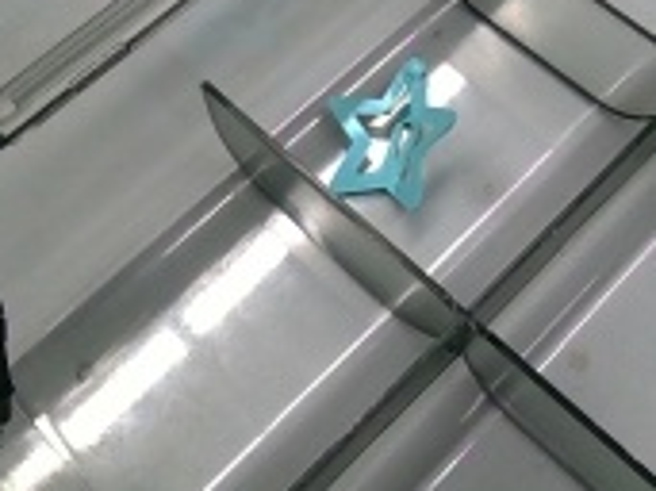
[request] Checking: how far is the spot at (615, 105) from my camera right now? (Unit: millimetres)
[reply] 161 millimetres
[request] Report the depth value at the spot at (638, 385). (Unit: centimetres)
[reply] 14.1 centimetres
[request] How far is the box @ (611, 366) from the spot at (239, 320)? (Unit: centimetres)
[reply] 6.6 centimetres
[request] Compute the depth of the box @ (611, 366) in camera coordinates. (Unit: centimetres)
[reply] 14.3 centimetres
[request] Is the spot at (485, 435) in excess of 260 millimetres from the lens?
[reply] no
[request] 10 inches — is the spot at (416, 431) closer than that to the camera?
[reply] yes
